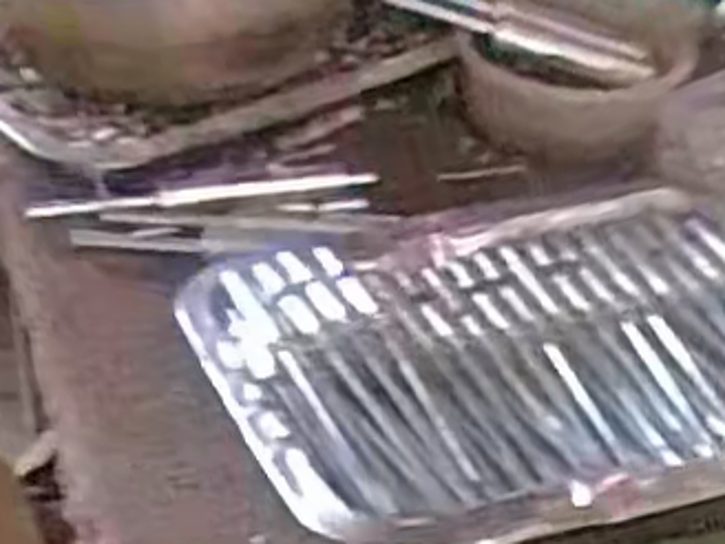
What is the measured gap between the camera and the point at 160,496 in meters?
0.490

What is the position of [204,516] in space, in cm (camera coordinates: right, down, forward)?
(-5.6, 8.7, 48.3)

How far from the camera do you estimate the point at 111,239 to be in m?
0.594

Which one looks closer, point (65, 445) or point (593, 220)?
point (65, 445)

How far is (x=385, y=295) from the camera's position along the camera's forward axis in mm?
550

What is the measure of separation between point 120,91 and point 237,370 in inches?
7.62

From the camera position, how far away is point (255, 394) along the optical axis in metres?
0.483

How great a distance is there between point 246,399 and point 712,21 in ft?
1.371

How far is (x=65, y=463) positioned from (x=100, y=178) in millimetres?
147

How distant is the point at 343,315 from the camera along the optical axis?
0.528 meters

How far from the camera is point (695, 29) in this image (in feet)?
2.525

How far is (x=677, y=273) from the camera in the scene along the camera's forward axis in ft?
1.846

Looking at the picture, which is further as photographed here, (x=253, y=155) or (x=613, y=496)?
(x=253, y=155)

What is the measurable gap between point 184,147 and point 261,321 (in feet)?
0.428

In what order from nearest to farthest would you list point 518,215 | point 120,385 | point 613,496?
point 613,496
point 120,385
point 518,215

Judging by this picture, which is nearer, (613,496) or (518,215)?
(613,496)

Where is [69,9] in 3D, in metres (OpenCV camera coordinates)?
(-0.127, -0.113, 0.602)

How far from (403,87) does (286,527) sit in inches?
11.43

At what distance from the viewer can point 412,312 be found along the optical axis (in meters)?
0.542

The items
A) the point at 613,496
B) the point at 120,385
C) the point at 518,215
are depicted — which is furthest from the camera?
the point at 518,215

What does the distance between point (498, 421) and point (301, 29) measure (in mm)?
219

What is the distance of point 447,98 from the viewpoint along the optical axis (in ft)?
2.248

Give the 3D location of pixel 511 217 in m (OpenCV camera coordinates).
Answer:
(0.065, -0.023, 0.594)
